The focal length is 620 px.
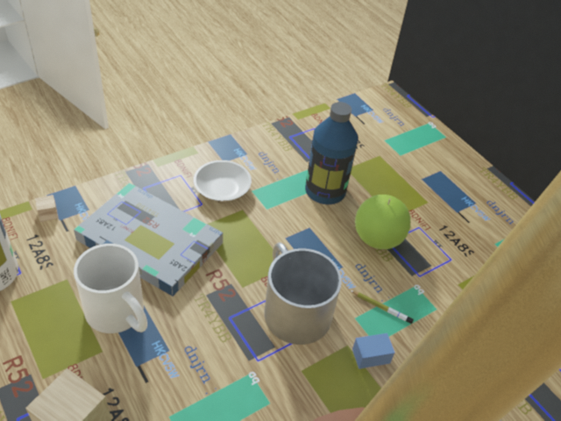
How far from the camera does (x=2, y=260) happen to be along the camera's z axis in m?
0.778

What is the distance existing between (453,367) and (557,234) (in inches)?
4.87

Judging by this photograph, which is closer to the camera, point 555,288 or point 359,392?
point 555,288

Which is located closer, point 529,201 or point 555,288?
point 555,288

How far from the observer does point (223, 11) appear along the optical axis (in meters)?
2.719

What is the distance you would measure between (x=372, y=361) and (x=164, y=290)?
0.945ft

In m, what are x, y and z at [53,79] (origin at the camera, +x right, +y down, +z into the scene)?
(-0.805, -0.464, 2.206)

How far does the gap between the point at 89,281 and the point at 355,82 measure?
72.26 inches

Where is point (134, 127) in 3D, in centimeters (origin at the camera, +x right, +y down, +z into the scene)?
(-50.3, -28.5, 214.1)

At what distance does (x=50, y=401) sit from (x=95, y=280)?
18.1 cm

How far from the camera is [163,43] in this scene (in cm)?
251.0

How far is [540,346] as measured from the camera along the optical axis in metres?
0.354

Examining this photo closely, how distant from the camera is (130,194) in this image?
915mm

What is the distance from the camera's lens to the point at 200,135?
7.026 feet

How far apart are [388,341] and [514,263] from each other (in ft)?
1.460

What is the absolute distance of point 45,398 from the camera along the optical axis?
658 millimetres

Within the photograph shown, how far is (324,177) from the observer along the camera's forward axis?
0.926 meters

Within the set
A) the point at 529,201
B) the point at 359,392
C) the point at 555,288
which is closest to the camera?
the point at 555,288

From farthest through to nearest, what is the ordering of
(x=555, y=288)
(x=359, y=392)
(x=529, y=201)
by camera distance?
(x=529, y=201), (x=359, y=392), (x=555, y=288)

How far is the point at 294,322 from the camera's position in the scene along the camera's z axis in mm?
756

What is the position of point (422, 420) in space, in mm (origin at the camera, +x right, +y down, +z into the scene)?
(101, 148, 436)

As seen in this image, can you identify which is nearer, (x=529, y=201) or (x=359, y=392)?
(x=359, y=392)

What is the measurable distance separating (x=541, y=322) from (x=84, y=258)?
564 mm
